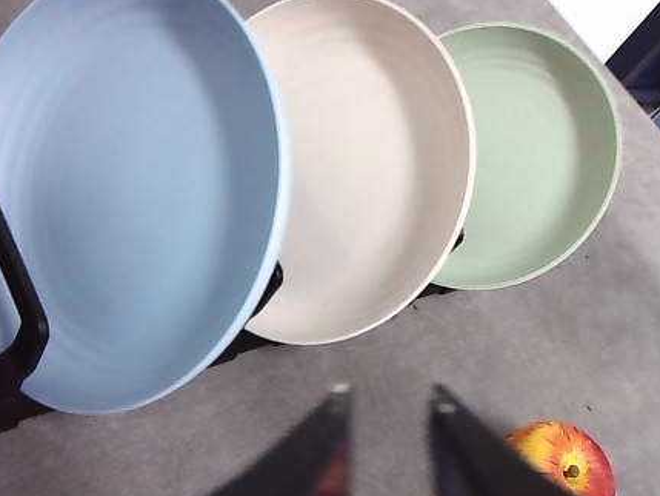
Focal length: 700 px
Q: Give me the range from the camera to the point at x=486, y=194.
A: Looks like 52.0 cm.
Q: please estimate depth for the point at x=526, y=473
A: Around 9.6 cm.
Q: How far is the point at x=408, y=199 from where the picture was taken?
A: Depth: 38.5 cm.
